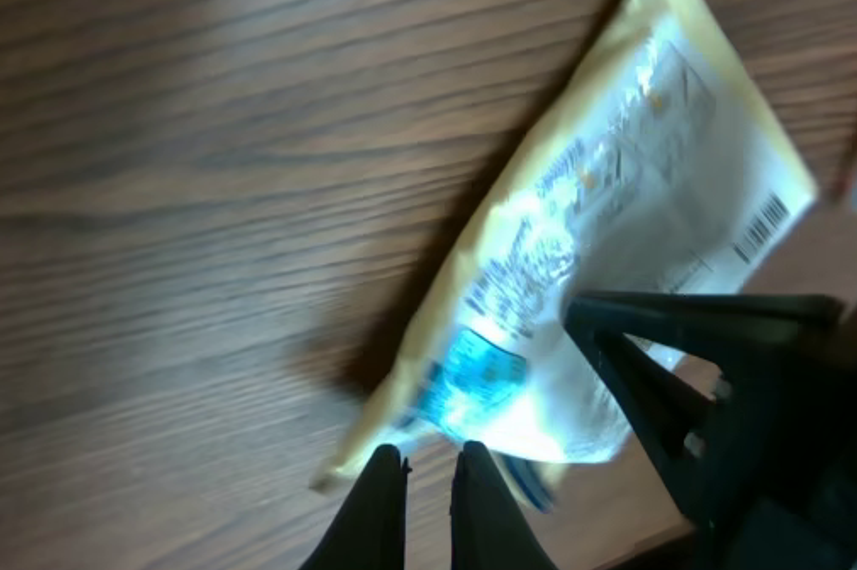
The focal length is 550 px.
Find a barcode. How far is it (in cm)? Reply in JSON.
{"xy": [774, 211], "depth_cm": 21.3}
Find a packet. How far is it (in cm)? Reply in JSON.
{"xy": [652, 190], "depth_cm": 19.6}
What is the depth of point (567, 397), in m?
0.218
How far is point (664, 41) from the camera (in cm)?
18.1
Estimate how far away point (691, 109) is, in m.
0.190
